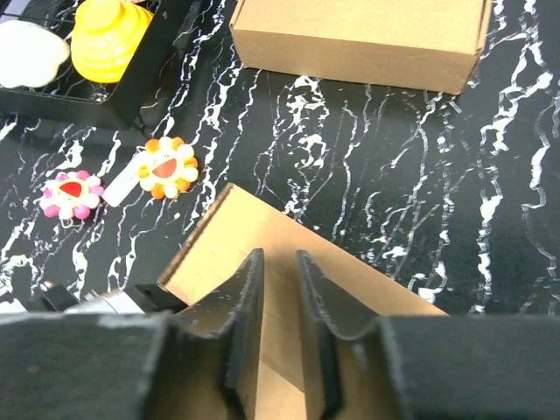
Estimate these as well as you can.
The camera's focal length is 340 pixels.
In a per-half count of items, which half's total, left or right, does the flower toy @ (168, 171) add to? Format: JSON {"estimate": "left"}
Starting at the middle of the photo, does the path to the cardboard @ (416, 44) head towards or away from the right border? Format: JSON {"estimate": "towards"}
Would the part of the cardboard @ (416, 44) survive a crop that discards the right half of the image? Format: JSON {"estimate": "no"}
